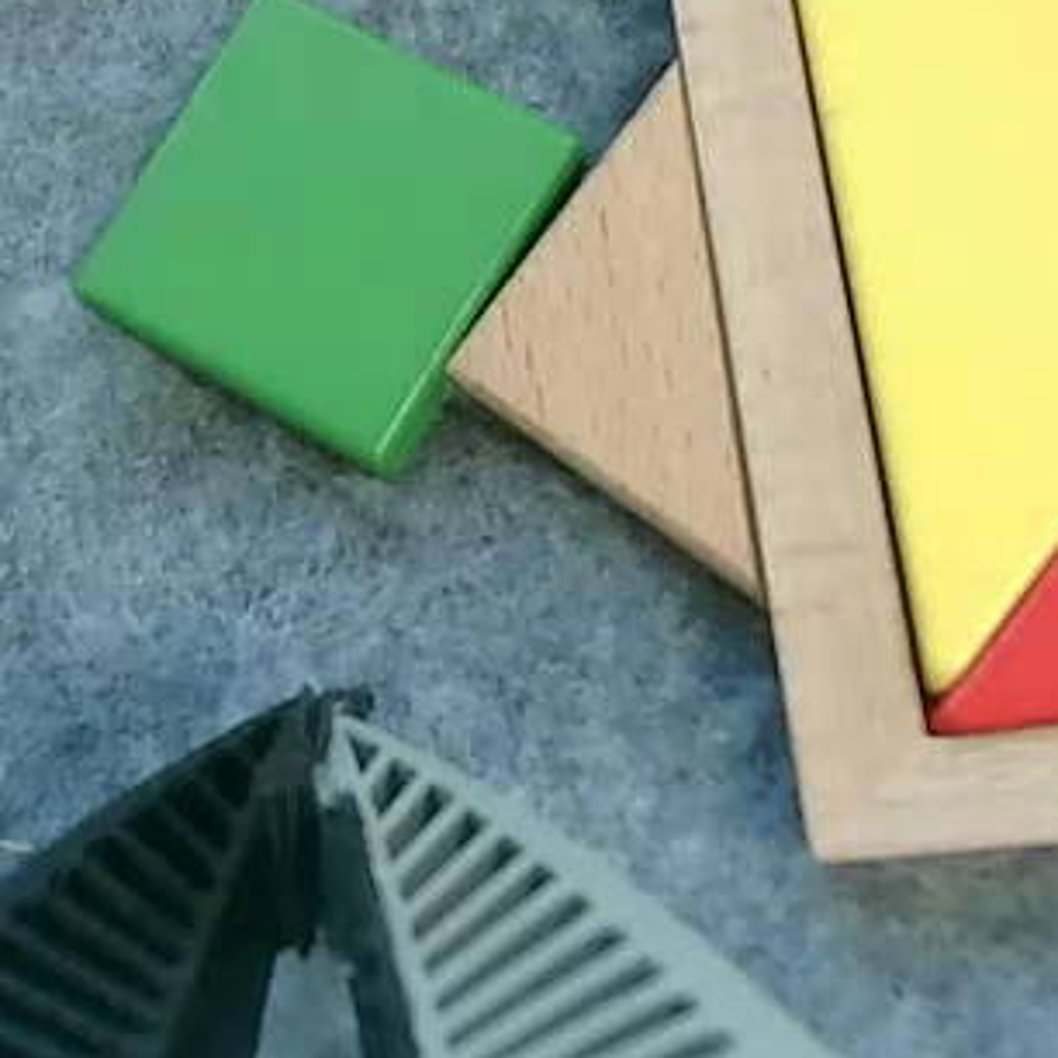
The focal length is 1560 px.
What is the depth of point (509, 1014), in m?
0.092
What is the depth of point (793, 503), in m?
0.131
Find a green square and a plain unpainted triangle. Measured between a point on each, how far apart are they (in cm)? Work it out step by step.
Green square: pixel (340, 195), depth ≈ 14.5 cm
Plain unpainted triangle: pixel (603, 354), depth ≈ 13.8 cm
Gap in the image plane ≈ 2.8 cm
Depth gap = 14.5 − 13.8 = 0.7 cm
Straight-line distance = √(gap in the image plane² + depth gap²) = √(2.8² + 0.7²) = 2.9 cm
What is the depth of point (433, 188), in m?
0.144
